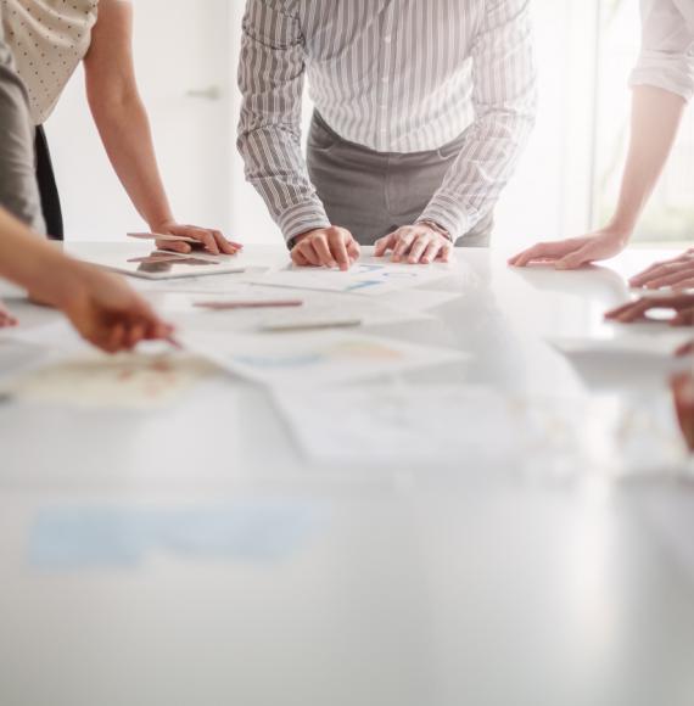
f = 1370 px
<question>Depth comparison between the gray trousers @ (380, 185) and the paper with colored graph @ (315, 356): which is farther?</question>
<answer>the gray trousers</answer>
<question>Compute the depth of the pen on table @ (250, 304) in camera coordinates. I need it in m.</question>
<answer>1.759 m</answer>
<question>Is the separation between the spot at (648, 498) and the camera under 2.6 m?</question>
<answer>yes</answer>
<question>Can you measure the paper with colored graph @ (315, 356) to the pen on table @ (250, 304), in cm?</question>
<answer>33.7 cm</answer>
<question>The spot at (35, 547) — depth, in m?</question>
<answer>1.035 m</answer>
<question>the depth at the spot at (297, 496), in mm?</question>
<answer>1096 mm</answer>
